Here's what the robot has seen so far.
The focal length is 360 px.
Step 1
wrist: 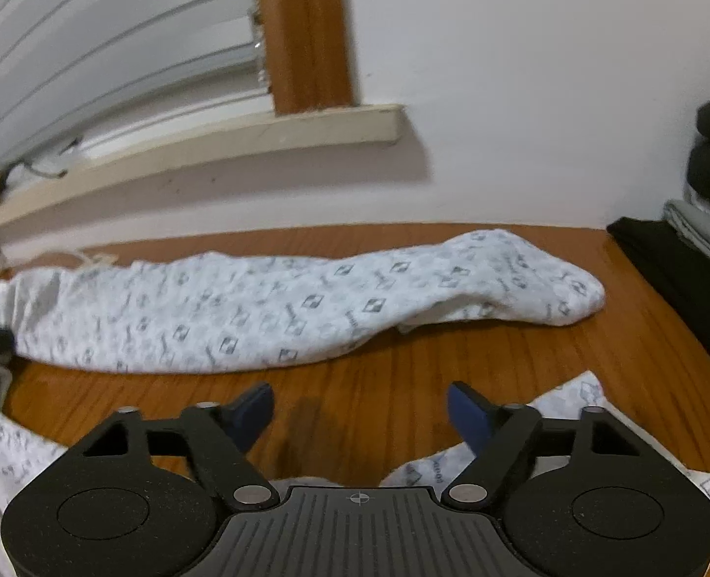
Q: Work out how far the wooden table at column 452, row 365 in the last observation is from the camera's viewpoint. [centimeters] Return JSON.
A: {"value_cm": 18.8}
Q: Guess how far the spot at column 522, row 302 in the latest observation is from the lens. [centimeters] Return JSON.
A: {"value_cm": 19.0}
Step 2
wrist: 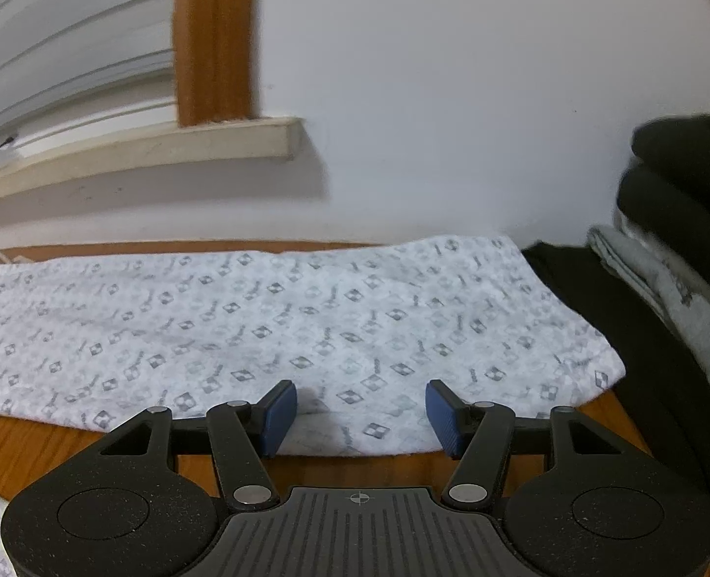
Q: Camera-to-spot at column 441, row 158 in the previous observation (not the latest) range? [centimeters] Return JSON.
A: {"value_cm": 30.3}
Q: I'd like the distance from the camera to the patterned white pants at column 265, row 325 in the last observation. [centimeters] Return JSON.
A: {"value_cm": 21.4}
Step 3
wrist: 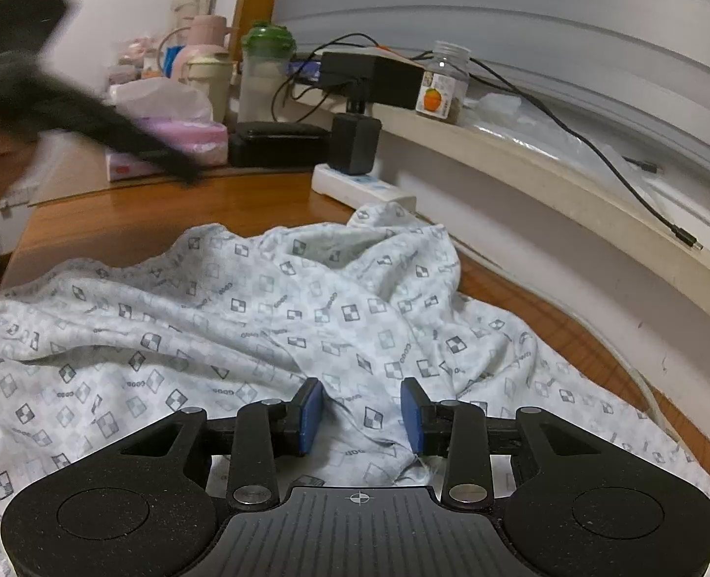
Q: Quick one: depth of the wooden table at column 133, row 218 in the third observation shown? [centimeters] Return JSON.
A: {"value_cm": 29.5}
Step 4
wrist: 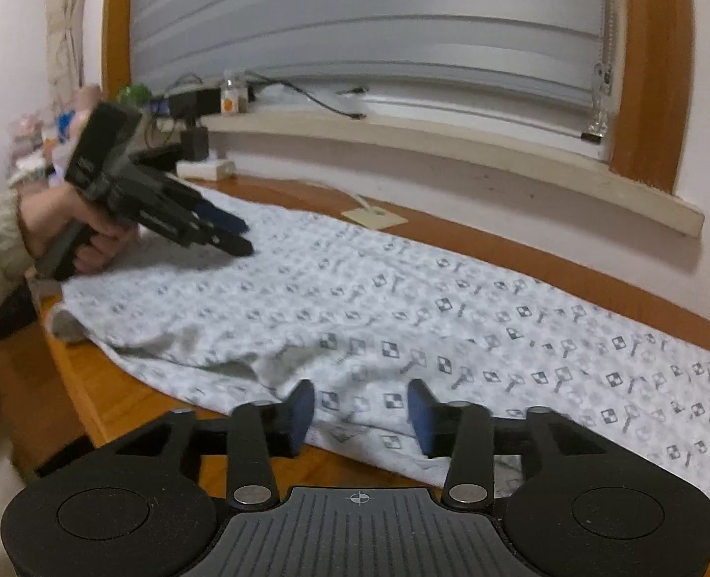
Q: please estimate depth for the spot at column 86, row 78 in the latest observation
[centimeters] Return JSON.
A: {"value_cm": 104.6}
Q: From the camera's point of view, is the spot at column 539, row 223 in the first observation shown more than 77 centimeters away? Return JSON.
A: {"value": false}
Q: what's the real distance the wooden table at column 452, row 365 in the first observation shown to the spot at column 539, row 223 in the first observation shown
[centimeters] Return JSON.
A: {"value_cm": 20.4}
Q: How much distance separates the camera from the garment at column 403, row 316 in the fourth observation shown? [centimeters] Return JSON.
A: {"value_cm": 26.0}
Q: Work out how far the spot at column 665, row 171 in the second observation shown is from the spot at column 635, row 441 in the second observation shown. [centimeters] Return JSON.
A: {"value_cm": 21.0}
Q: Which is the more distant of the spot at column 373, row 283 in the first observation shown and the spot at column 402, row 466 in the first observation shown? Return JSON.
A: {"value": "spot at column 373, row 283 in the first observation shown"}
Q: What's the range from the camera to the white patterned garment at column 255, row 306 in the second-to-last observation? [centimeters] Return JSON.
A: {"value_cm": 20.6}
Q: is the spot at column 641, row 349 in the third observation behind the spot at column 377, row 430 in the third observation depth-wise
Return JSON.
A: {"value": true}
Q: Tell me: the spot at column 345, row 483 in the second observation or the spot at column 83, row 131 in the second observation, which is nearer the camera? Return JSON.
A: {"value": "spot at column 345, row 483 in the second observation"}
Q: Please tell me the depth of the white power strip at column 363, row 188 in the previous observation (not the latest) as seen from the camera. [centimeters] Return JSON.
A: {"value_cm": 37.1}
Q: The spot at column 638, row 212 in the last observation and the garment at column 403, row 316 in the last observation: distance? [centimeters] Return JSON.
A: {"value_cm": 26.2}
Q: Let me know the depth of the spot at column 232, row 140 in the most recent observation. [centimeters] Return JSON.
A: {"value_cm": 64.4}
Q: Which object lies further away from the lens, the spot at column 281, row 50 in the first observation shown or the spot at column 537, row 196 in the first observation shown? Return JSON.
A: {"value": "spot at column 537, row 196 in the first observation shown"}
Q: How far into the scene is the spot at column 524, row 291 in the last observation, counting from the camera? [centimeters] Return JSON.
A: {"value_cm": 27.9}
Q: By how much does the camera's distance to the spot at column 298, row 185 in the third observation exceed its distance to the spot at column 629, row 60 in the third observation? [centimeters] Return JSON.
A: {"value_cm": 19.7}
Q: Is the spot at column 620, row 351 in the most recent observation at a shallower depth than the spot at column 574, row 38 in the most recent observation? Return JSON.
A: {"value": true}
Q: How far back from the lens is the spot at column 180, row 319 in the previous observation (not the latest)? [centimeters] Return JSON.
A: {"value_cm": 15.9}
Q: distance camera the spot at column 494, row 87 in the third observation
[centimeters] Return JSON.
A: {"value_cm": 36.3}
